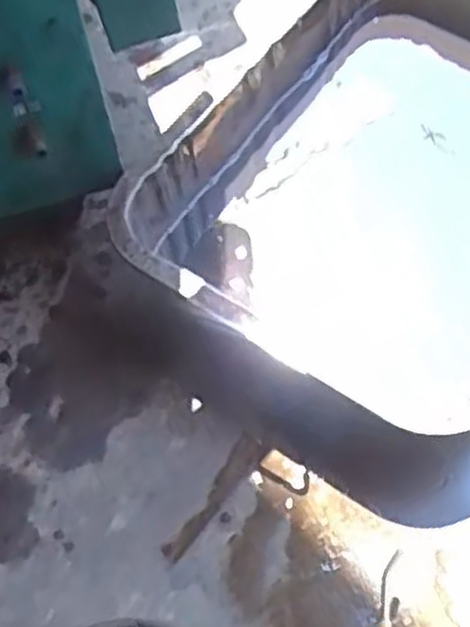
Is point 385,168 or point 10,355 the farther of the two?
point 385,168

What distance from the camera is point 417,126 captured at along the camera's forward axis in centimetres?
83.8

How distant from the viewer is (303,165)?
81.6 cm

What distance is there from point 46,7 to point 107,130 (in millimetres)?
121

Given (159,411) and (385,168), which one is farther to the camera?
(385,168)

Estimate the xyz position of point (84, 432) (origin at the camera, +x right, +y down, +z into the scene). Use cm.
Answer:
(-13.5, 10.8, 71.1)

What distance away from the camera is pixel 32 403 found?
726mm

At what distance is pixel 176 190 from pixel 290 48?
7.92 inches

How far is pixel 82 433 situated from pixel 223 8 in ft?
1.751

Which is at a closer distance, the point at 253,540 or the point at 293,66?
the point at 253,540

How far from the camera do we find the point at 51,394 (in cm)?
72.8

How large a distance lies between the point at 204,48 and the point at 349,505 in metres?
0.554

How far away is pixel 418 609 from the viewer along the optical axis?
1.988 ft

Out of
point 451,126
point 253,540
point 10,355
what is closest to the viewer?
point 253,540

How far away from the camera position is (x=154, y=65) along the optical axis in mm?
928

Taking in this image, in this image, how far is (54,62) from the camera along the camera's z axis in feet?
2.035

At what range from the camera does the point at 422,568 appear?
0.621 metres

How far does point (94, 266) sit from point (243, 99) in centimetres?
22.7

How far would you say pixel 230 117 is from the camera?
81.9 centimetres

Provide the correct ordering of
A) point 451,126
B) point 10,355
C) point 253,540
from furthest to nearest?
point 451,126, point 10,355, point 253,540

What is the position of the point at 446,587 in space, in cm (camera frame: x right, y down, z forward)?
(17.0, 22.1, 61.3)

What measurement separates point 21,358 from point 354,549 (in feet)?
1.165

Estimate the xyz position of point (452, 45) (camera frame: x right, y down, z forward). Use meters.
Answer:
(0.238, -0.290, 0.883)
